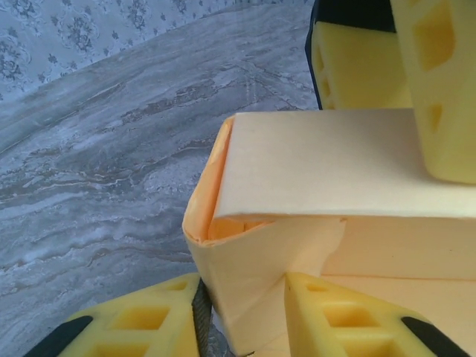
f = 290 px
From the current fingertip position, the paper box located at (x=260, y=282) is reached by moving 0.2 inches right, 0.5 inches up and 0.3 inches back.
